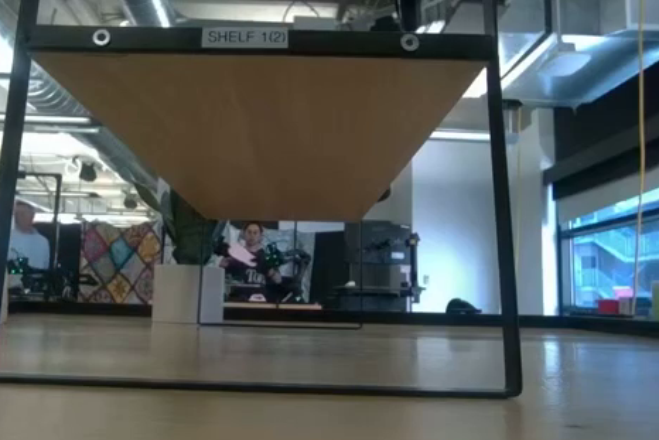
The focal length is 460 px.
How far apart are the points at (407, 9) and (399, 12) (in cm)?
3.9
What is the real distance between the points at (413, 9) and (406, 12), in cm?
0.7
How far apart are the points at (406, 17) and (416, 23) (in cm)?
1.4
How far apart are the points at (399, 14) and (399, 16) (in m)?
0.003
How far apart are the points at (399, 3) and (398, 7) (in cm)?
0.7
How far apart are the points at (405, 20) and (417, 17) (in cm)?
1.3
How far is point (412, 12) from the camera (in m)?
0.49
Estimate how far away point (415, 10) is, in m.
0.48
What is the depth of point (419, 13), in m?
0.49
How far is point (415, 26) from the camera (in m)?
0.50
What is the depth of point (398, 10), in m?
0.52
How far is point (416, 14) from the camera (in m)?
0.49
